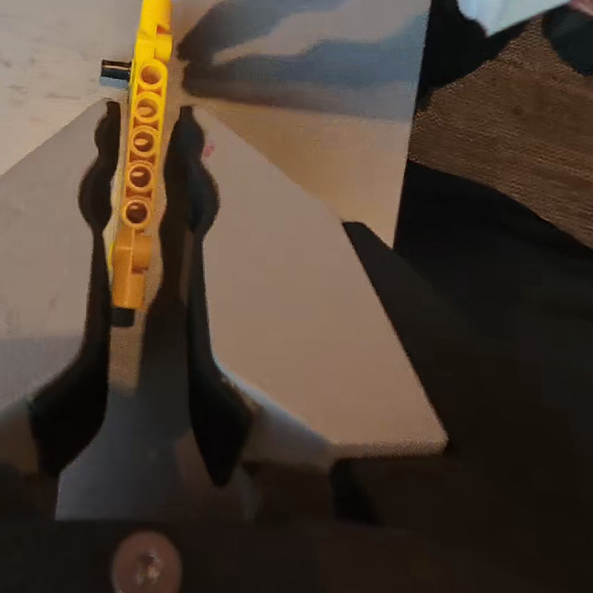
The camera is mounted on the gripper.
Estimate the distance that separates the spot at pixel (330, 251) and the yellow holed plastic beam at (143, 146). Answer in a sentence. It's about 2.2 in.
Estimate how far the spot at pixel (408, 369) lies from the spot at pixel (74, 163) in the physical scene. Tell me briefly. Straight line: 2.5 in.
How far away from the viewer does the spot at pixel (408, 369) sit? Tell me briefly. 3.2 in or so.
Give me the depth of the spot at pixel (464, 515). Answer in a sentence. I'd say 2.7 in.
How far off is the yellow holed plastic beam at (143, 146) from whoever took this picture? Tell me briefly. Close to 4.9 in.
